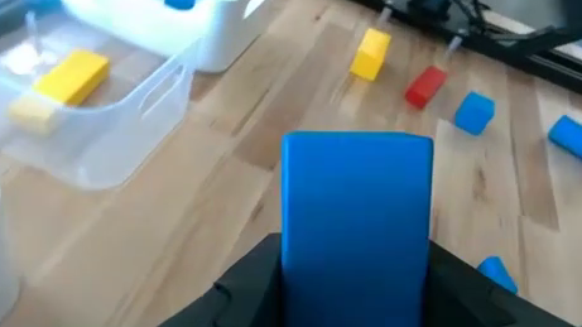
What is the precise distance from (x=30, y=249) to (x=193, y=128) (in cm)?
15.2

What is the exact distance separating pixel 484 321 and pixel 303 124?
335mm

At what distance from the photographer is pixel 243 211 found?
0.307 metres

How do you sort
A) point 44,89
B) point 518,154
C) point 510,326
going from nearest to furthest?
point 510,326, point 44,89, point 518,154

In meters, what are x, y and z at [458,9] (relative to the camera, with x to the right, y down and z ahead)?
(0.238, -0.218, 0.578)

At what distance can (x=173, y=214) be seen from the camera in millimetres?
293

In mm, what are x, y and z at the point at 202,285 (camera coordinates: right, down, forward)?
(-56, 79, 261)

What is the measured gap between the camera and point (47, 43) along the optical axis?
1.258 ft

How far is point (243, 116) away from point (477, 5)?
1.324ft

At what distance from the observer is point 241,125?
0.370 m

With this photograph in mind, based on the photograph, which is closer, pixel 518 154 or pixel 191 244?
pixel 191 244

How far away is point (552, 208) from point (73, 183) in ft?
1.384

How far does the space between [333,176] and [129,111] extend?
8.13 inches

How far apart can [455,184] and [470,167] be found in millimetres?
37

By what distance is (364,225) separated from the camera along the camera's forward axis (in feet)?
0.267

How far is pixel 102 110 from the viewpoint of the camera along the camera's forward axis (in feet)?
0.760

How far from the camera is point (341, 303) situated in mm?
82

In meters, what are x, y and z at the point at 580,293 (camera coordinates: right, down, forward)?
(0.240, 0.108, 0.322)

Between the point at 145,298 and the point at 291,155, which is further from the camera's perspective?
the point at 145,298

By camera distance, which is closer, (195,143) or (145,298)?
(145,298)

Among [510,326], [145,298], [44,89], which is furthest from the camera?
[44,89]

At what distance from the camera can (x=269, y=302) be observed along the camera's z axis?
0.248ft

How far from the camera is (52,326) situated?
226mm
